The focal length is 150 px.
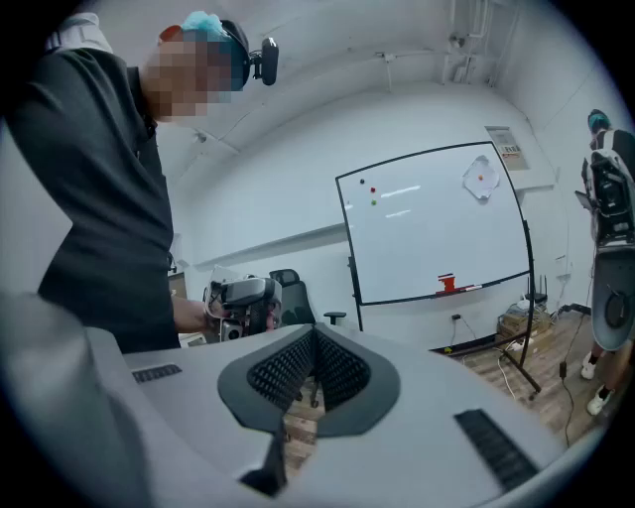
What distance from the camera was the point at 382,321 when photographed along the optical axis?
4.313ft

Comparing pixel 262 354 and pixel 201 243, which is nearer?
pixel 262 354

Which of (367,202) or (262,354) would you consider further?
(367,202)

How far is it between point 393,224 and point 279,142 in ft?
6.05

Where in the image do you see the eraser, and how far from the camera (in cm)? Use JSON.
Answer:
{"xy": [446, 284], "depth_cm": 71.9}

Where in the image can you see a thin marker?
[473, 288]

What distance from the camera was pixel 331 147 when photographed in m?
1.46

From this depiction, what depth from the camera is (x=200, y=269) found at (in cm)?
242.9

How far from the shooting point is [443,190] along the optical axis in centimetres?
72.1

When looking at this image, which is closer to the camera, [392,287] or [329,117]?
[392,287]

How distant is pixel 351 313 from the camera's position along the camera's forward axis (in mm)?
1468

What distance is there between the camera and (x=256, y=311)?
0.606 ft

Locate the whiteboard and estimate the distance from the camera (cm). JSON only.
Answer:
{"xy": [437, 218], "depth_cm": 74.7}

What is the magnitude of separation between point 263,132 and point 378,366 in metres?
2.60

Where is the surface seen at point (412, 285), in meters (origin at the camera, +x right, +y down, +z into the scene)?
(0.582, 0.203, 0.815)

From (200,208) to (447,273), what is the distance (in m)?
3.56

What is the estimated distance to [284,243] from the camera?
175.6 cm

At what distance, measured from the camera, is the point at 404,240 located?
83.8 cm

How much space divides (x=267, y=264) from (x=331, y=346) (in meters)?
1.88

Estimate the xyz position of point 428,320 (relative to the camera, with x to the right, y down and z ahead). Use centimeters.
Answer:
(105.5, 65.4, 115.8)
